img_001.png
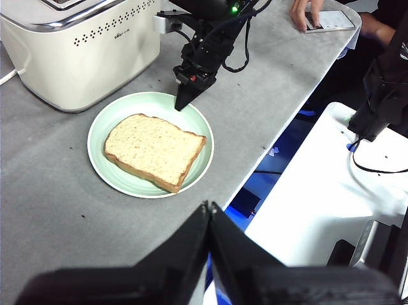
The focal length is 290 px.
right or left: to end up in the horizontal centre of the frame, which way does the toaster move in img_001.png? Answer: right
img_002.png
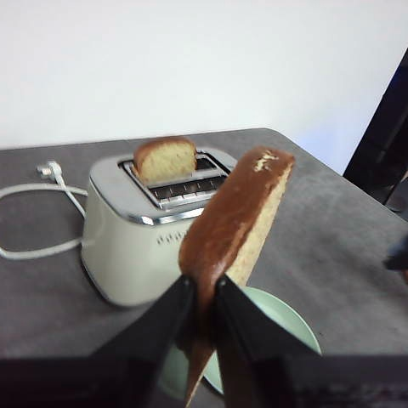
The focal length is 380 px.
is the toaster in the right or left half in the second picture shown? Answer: left
